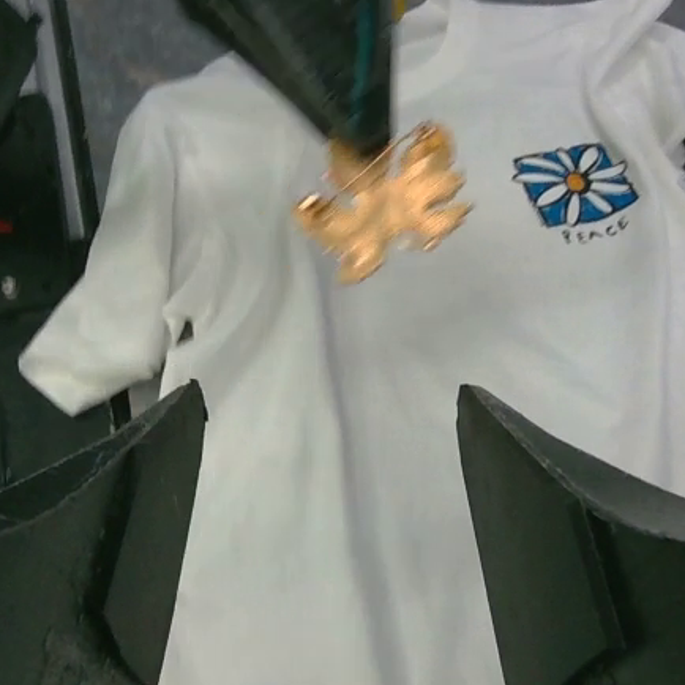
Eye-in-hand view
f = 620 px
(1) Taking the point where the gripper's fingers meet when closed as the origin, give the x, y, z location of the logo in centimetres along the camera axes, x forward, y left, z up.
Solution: 29.7, -17.3, 11.6
